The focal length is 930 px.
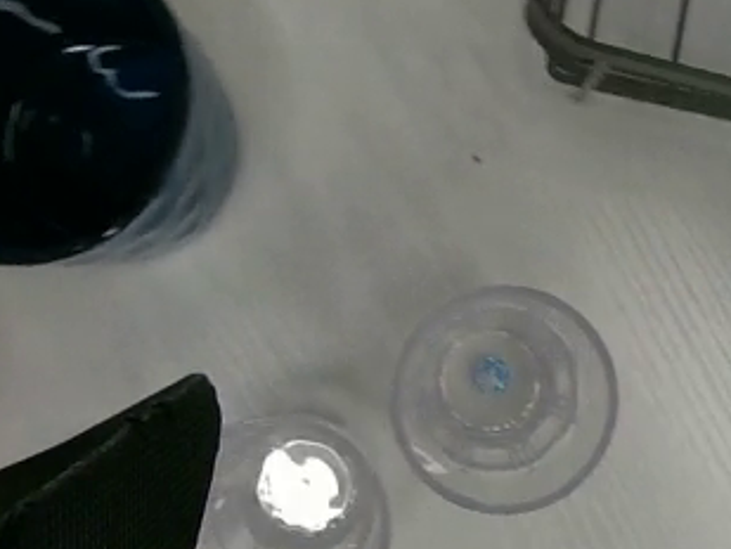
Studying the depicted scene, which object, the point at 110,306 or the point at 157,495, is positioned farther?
the point at 110,306

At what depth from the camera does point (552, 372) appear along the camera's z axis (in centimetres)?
32.3

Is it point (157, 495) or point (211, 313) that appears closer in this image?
point (157, 495)

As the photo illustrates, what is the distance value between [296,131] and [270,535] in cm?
14.1

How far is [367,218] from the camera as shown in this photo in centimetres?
32.9

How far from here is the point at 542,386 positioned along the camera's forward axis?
324 mm

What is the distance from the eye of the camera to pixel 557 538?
1.055ft

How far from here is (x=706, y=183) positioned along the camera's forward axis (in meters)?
0.32

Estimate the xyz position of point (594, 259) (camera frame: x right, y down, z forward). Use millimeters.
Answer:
(82, -5, 324)

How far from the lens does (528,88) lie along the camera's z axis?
1.072ft

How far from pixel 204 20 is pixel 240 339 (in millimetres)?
113

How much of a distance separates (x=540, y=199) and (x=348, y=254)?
0.07 meters

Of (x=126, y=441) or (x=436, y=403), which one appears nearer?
(x=126, y=441)

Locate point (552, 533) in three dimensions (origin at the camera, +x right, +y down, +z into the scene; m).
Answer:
(0.066, 0.092, 0.322)

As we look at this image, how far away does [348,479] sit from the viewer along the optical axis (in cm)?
32.7

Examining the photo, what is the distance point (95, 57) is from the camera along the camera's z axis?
318 millimetres

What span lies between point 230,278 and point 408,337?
6.5 centimetres

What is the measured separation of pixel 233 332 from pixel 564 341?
11.6 centimetres

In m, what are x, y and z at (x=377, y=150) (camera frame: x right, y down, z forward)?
(0.005, -0.044, 0.330)

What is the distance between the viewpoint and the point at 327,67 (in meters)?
0.33

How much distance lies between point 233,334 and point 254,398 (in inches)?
0.92
